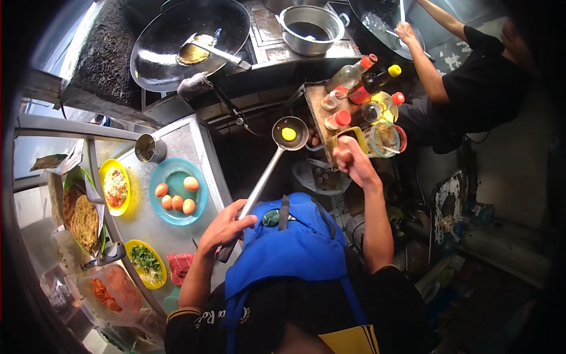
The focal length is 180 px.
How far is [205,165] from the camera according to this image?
54.6 centimetres

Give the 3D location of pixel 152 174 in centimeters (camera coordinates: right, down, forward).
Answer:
(-44.4, -2.6, 48.7)

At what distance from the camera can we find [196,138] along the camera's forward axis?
53.0cm

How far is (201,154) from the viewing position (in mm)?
540

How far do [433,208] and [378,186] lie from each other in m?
0.622

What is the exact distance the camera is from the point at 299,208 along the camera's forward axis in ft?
1.822

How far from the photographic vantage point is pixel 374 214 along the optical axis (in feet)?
1.324

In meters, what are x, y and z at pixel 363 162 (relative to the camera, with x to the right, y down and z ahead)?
(0.185, -0.049, 0.402)

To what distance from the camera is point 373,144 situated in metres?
0.529

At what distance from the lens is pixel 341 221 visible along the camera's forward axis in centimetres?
147.1

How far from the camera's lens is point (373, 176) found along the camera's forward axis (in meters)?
0.402

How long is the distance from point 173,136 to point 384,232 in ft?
2.267

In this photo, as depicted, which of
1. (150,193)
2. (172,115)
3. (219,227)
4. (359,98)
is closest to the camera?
(219,227)

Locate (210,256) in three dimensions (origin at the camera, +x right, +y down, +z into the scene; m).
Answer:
(-0.165, 0.160, 0.348)

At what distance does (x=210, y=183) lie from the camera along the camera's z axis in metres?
0.549

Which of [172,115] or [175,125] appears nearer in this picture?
[175,125]

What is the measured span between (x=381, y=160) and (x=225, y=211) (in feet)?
4.910

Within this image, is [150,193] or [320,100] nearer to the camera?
[150,193]

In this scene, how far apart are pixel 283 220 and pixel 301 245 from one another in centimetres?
12.2

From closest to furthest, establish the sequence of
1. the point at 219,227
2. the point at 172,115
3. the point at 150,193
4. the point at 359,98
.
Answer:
1. the point at 219,227
2. the point at 150,193
3. the point at 359,98
4. the point at 172,115

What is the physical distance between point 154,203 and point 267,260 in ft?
1.482

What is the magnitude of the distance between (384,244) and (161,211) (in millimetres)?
673
